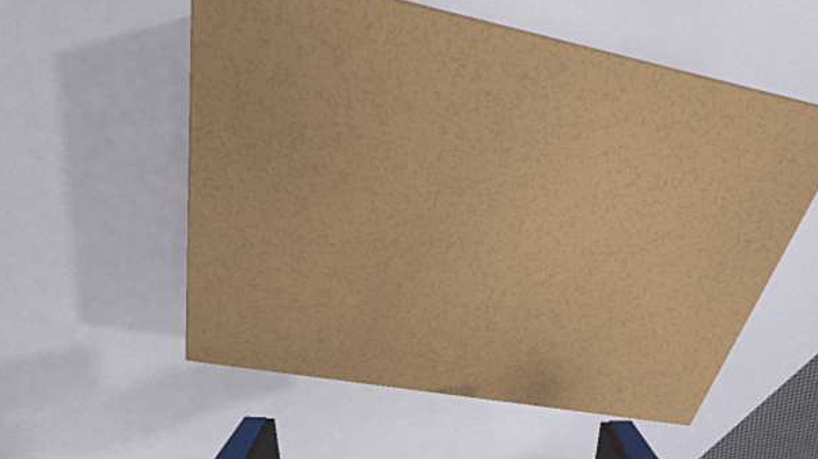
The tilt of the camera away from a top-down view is 19 deg.
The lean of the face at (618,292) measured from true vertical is 90 deg.
